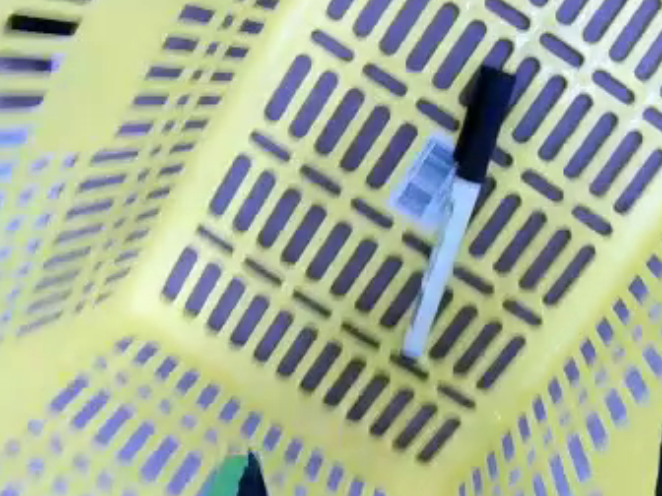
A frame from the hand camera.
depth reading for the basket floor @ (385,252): 12.7 inches
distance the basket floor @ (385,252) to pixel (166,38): 5.6 inches
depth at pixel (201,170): 12.9 inches
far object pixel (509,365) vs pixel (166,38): pixel (509,365)
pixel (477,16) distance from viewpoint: 11.2 inches
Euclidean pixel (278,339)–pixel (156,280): 2.7 inches
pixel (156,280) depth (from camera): 13.7 inches
